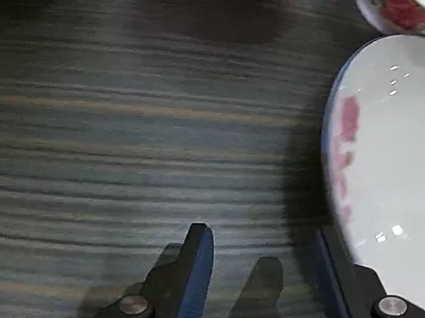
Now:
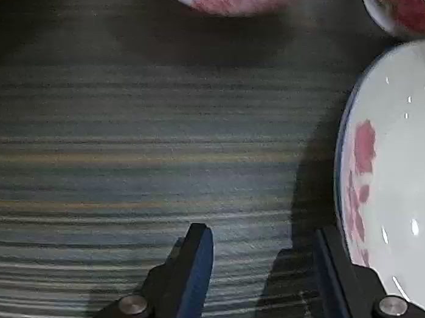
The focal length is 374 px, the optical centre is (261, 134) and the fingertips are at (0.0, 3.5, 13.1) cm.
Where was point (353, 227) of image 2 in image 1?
[339, 200]
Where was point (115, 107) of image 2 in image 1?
[131, 65]
